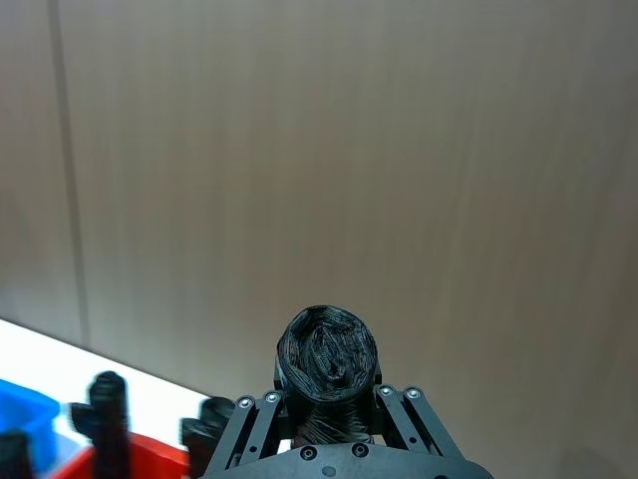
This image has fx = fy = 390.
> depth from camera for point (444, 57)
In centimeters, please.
around 36.7 cm
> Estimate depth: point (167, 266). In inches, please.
around 22.3 in
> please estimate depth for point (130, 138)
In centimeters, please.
around 53.5 cm
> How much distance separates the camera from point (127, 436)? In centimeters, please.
around 38.6 cm
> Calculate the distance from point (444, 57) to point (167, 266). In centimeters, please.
around 44.4 cm
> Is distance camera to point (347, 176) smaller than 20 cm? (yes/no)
no
